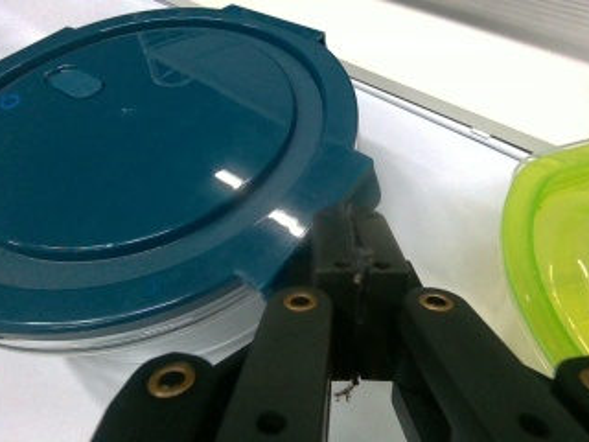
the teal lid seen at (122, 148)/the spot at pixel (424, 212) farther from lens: The spot at pixel (424, 212).
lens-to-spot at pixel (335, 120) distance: 13.7cm.
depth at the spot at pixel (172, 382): 6.0cm.
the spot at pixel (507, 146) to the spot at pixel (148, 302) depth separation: 10.5cm.
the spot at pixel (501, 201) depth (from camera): 18.1cm.
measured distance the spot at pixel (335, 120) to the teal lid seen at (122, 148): 7.2cm.
